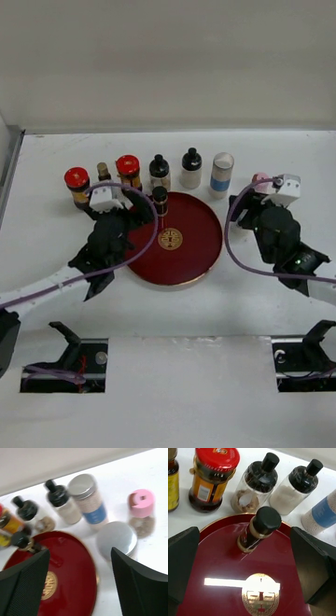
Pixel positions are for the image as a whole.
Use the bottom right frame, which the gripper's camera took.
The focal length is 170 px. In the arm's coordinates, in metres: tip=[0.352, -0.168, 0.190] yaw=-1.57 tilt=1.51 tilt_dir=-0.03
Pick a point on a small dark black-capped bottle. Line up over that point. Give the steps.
Small dark black-capped bottle: pixel (259, 529)
Spot straight below the gripper: (204, 579)
Offset right in the image ≈ 0.055 m
Offset up in the image ≈ 0.055 m
Image right, in the arm's axes = (cos(yaw), sin(yaw)) = (cos(-1.57), sin(-1.57)) = (0.001, -1.000)
Image up, in the arm's axes = (-sin(yaw), cos(yaw)) = (1.000, 0.001)
Move = offset right · image right + offset up · image up = 0.055 · (0.001, -1.000) + 0.055 · (1.000, 0.001) = (0.055, -0.055) m
New position = tip + move = (0.352, -0.168) + (0.055, -0.055) = (0.407, -0.223) m
Length of the move = √(0.055² + (-0.055)²) = 0.078 m
Already lined up (within 0.02 m)? 0.078 ≥ 0.02, so no
